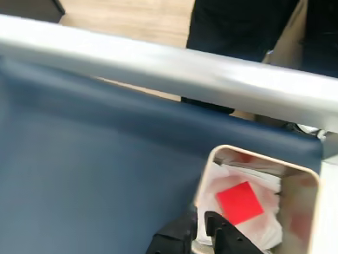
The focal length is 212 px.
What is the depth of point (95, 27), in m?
1.321
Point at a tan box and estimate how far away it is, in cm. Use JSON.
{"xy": [311, 229], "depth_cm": 13.5}
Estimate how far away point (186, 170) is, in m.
0.230
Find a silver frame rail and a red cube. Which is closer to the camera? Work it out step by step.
Silver frame rail: pixel (157, 63), depth ≈ 16.1 cm
Red cube: pixel (239, 201), depth ≈ 18.8 cm
Depths: 16.1 < 18.8
Closer to the camera: silver frame rail
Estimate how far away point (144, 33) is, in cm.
127.5
